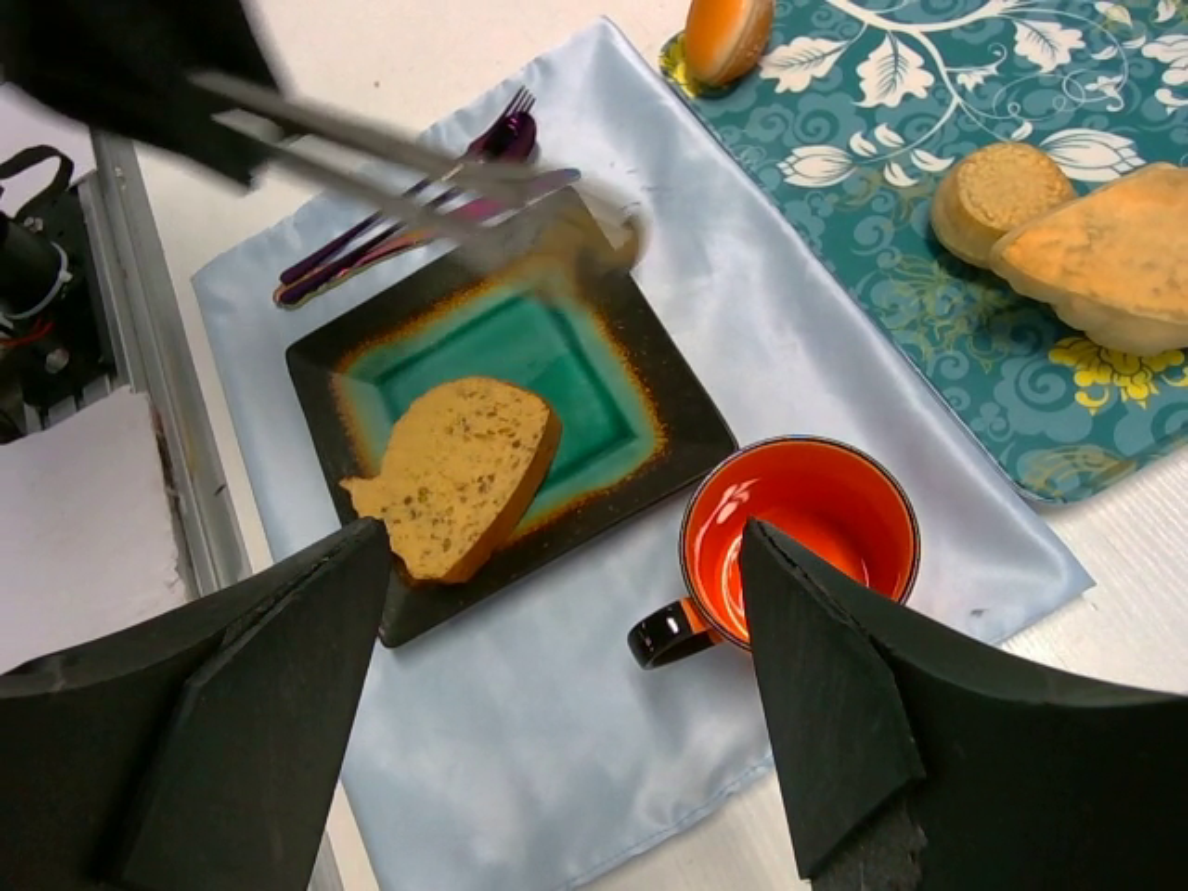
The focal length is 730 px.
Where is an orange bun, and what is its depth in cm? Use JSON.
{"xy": [728, 32], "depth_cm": 43.3}
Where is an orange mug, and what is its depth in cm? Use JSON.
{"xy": [813, 487], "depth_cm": 31.1}
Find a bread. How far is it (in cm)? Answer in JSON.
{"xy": [472, 446], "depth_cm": 38.4}
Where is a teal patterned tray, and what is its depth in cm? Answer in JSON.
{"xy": [864, 101], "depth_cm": 43.9}
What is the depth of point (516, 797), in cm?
34.7
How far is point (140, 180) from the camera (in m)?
0.594
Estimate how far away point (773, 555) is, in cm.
12.3
